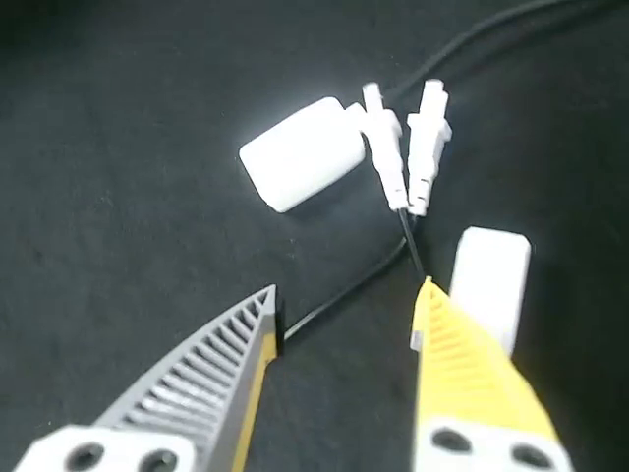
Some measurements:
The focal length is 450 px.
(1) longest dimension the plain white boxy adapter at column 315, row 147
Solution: roughly 0.051 metres
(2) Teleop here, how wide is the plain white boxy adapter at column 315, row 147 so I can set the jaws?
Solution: roughly 0.033 metres
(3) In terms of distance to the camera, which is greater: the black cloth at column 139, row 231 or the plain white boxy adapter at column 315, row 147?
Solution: the black cloth
